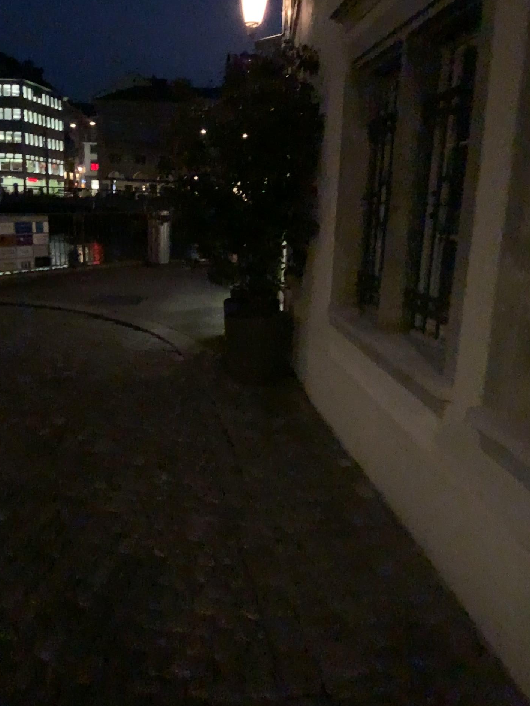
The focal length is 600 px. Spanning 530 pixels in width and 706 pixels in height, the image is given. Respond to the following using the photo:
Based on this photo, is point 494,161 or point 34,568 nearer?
point 494,161

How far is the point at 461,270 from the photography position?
93.6 inches

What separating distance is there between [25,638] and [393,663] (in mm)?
1121

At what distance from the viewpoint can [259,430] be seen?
12.4ft

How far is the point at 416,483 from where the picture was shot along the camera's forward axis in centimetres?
247

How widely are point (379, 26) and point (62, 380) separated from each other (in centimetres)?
330

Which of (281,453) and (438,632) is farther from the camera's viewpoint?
(281,453)

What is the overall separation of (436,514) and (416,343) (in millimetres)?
802

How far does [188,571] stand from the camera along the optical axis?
2.25 m

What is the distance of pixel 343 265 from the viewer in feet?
12.8

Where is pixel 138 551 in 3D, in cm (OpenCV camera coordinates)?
(-50, 78, 236)

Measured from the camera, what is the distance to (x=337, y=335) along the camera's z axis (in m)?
3.65

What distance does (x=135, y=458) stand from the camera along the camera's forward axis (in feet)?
10.6

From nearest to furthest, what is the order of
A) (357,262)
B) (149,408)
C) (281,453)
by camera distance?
(281,453) < (357,262) < (149,408)

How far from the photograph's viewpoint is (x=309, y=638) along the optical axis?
6.32 feet

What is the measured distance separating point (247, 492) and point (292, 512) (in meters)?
0.29

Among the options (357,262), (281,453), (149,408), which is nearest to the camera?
(281,453)

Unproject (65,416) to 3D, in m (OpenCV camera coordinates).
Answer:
(-1.28, 0.41, 3.85)

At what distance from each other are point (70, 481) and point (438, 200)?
2155mm

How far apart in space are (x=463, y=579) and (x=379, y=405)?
1.01m

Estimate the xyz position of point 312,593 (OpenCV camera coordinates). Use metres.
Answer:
(0.17, 0.86, 2.15)

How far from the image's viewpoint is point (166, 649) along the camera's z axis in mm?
1841

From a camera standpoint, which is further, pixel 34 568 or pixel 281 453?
pixel 281 453
